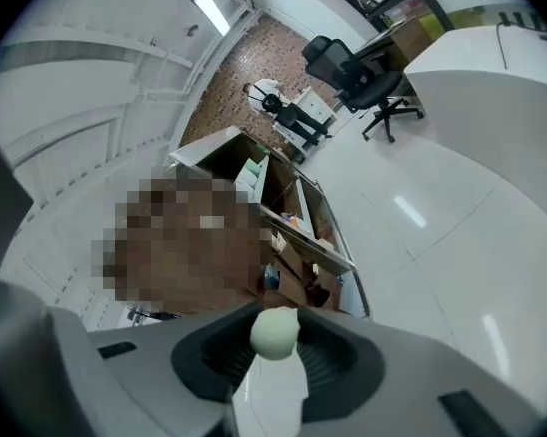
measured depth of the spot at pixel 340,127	203 cm.
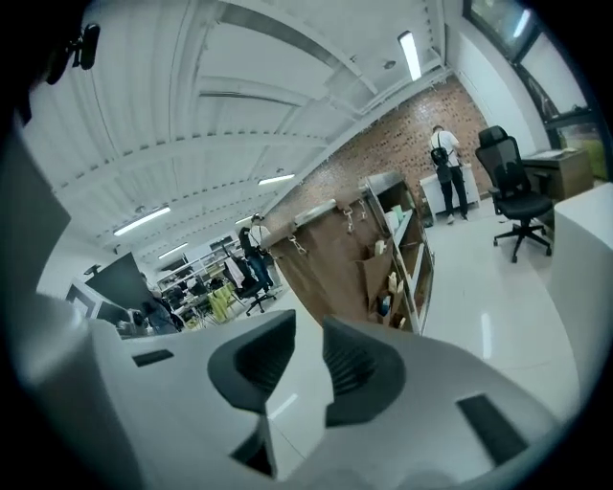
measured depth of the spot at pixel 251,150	261 cm.
